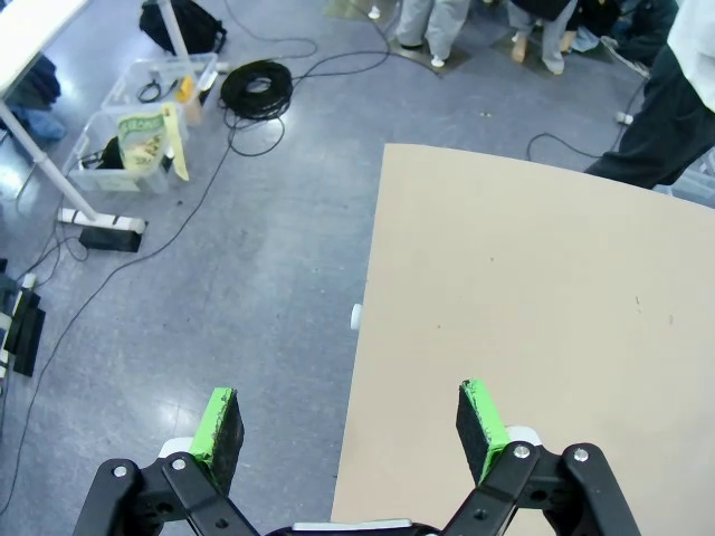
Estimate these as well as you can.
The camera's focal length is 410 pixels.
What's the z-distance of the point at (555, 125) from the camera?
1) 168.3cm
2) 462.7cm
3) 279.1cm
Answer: 1) 168.3cm
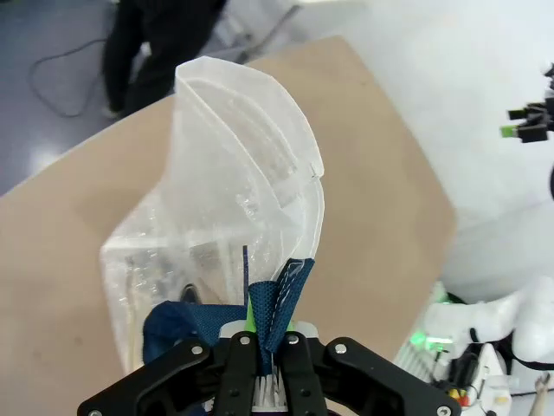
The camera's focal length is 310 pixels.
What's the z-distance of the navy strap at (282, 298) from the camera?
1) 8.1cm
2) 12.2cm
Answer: 2) 12.2cm
